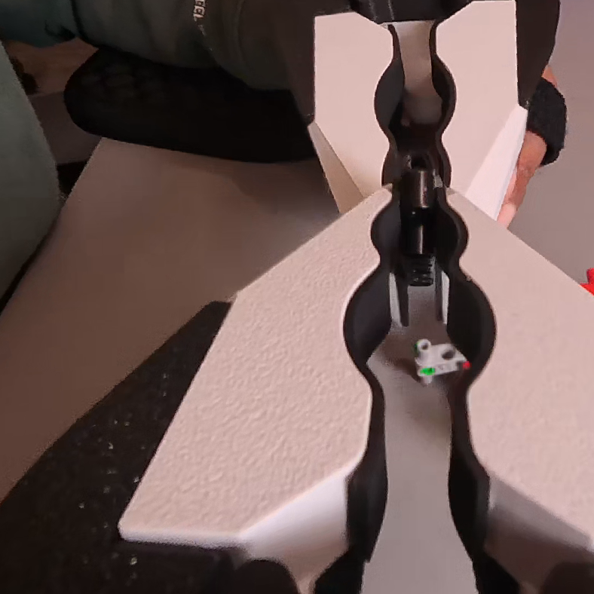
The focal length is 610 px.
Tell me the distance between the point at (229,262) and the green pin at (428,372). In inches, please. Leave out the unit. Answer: 4.4
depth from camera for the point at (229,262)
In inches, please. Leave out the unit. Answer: 11.4
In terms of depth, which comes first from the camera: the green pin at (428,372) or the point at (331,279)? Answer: point at (331,279)
